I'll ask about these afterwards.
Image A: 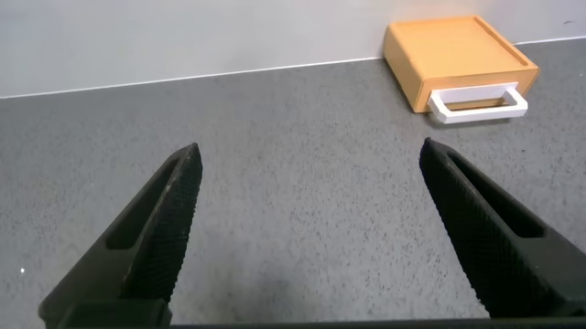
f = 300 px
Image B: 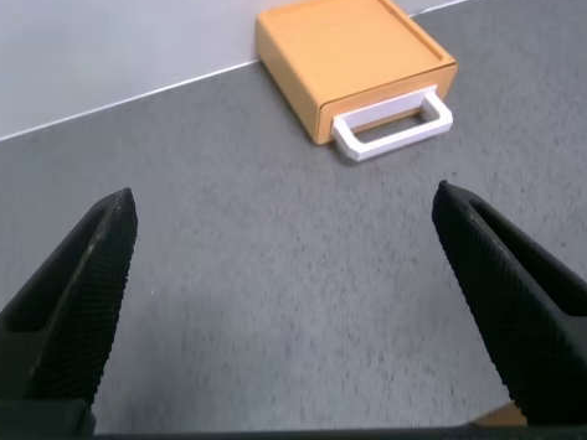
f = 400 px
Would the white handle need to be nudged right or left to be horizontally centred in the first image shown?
left
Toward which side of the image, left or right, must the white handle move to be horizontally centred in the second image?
left
